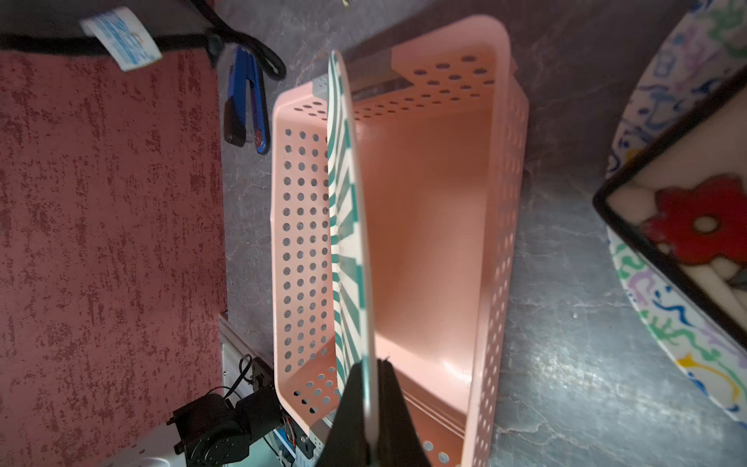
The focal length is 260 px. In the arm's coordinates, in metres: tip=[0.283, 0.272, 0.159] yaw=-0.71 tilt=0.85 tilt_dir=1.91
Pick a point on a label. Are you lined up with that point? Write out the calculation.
Label: pixel (118, 28)
Going straight down, the gripper lands at: (506, 290)
Gap right in the picture ≈ -0.176 m
Gap up in the picture ≈ 0.163 m
Picture right, in the arm's axes = (cos(yaw), sin(yaw)) = (cos(-0.71), sin(-0.71)) = (0.758, -0.652)
Picture up, in the arm's axes = (-sin(yaw), cos(yaw)) = (0.652, 0.758)
Move = gap right × picture right + gap up × picture up = -0.176 × (0.758, -0.652) + 0.163 × (0.652, 0.758) = (-0.027, 0.238) m
Target = tip + move = (0.283, 0.272) + (-0.027, 0.238) = (0.256, 0.510) m
Distance to move = √((-0.027)² + 0.238²) = 0.240 m
Lined up (within 0.02 m)? 0.240 ≥ 0.02, so no
